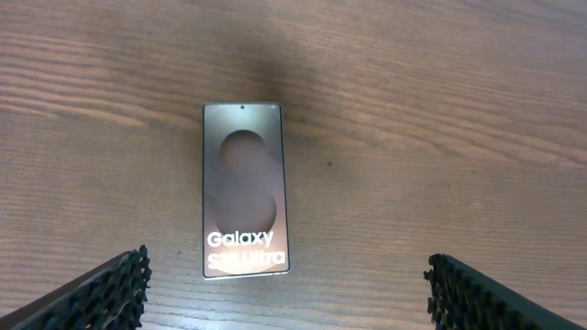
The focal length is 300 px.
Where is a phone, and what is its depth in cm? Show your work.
Position in the image: (245, 243)
Endpoints: (243, 102), (246, 276)
Size in pixels = √((246 − 243)² + (276 − 102)²) = 174 px
Real size ≈ 16.2 cm
Distance from the camera = focal length × real size ÷ size in pixels = 300 × 16.2 ÷ 174 = 27.9 cm
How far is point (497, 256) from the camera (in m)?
0.316
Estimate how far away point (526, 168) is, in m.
0.348
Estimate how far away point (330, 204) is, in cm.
29.7
